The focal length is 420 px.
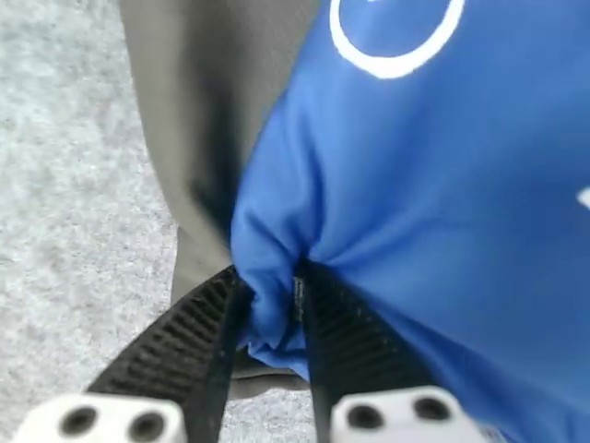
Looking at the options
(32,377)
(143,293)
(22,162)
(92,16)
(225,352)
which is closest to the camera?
(225,352)

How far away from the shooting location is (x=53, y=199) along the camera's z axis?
0.493ft

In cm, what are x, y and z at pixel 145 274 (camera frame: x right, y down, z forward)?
(-5.7, 2.3, 16.4)

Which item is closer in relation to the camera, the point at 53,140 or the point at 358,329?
the point at 358,329

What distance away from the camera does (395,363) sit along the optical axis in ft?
0.296

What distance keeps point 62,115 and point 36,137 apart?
1.3cm

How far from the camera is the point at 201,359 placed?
91mm

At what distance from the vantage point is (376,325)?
4.04 inches

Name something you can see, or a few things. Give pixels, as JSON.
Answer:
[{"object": "olive shirt", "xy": [184, 101]}, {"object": "blue shirt", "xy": [414, 166]}]

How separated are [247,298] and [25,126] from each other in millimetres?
93

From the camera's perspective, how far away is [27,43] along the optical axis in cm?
12.6

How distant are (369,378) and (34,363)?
173 mm

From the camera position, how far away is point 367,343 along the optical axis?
0.096 m

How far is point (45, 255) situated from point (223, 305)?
0.093 meters

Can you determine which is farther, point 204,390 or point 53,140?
point 53,140

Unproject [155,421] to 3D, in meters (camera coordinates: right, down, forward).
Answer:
(-0.024, 0.036, 0.074)

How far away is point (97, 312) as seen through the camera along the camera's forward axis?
17.5 cm

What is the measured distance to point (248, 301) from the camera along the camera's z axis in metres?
0.122
